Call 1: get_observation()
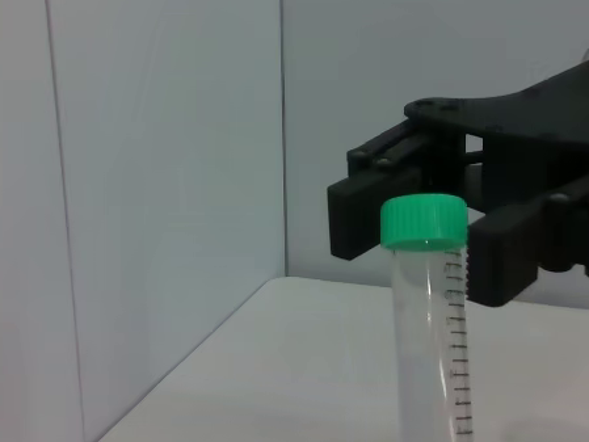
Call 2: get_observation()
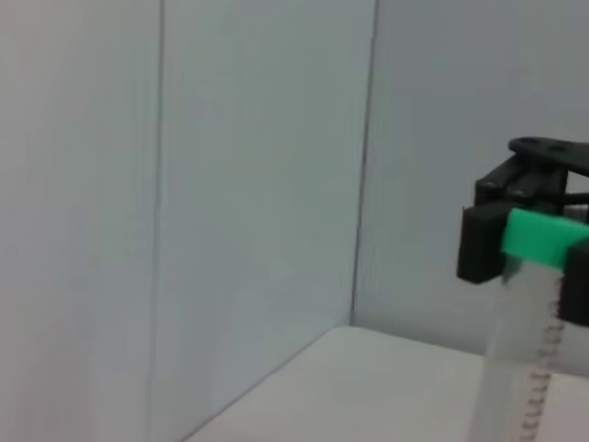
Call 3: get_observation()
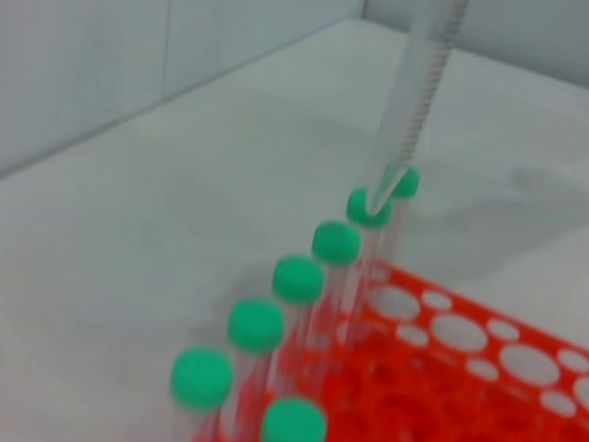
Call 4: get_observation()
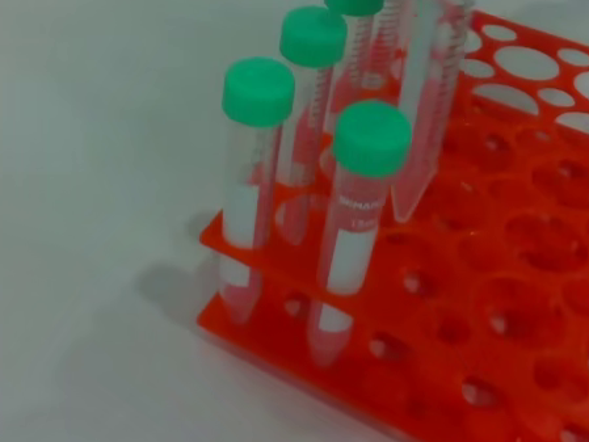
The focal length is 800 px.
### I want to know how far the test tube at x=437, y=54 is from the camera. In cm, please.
25.2 centimeters.

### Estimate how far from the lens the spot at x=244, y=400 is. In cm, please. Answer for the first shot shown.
60.5 centimeters.

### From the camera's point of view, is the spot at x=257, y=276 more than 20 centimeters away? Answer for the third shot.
Yes.

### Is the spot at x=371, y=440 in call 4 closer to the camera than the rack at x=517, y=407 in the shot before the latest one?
Yes.

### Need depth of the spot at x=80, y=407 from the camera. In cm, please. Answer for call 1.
52.4 centimeters.

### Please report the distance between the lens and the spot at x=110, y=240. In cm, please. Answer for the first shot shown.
53.6 centimeters.

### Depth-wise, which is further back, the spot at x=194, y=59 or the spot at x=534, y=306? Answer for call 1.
The spot at x=534, y=306.

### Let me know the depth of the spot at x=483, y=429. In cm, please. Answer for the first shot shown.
57.6 centimeters.

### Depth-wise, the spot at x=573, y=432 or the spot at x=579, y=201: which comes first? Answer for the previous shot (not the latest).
The spot at x=573, y=432.

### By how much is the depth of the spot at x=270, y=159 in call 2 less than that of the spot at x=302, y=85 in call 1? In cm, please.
15.7 centimeters.

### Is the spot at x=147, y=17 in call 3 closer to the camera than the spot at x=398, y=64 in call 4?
No.

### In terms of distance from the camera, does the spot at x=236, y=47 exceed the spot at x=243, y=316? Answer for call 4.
Yes.

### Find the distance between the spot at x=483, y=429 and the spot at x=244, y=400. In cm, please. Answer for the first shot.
17.1 centimeters.

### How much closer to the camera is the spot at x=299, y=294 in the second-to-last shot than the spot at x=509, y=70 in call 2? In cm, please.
45.3 centimeters.

